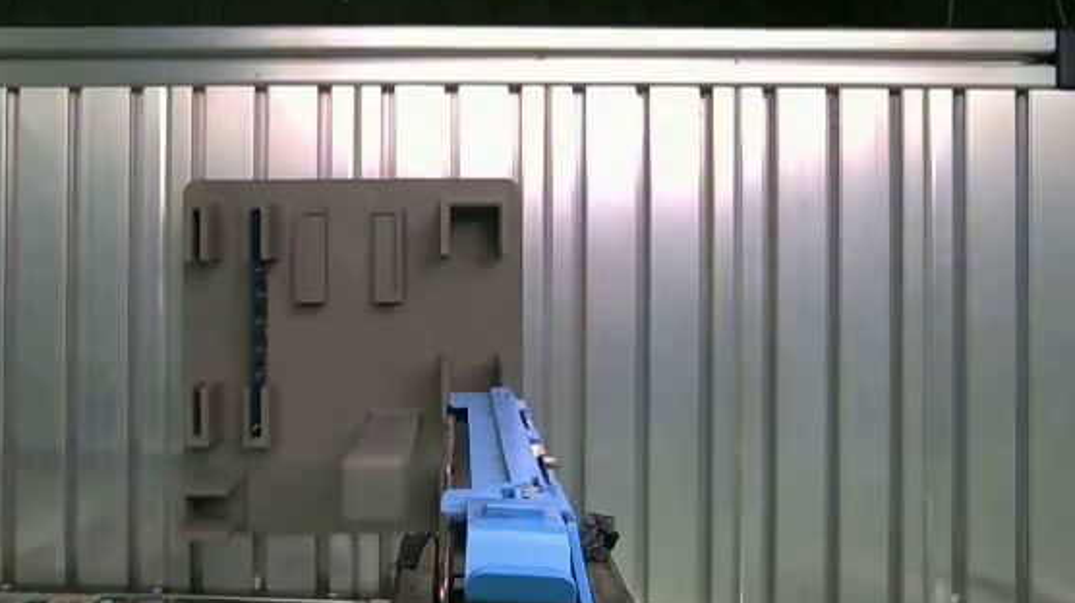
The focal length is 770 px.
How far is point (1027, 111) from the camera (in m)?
0.477
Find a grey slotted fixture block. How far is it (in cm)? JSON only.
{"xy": [364, 300], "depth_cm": 46.6}
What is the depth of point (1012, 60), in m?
0.478
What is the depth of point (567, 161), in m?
0.477
